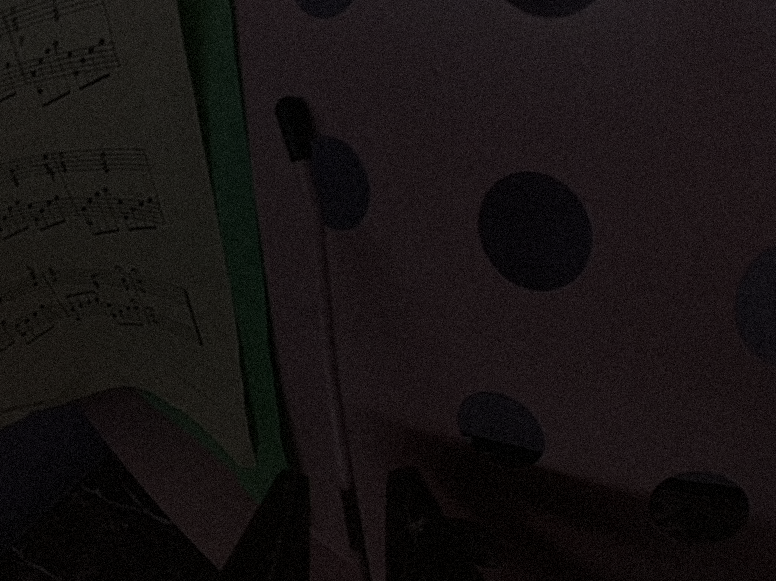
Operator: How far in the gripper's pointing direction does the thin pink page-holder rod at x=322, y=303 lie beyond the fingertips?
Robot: 2.4cm
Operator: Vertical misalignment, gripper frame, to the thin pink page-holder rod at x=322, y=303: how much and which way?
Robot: 3.0cm up
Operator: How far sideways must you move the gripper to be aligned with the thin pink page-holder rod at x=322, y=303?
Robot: 0.5cm left
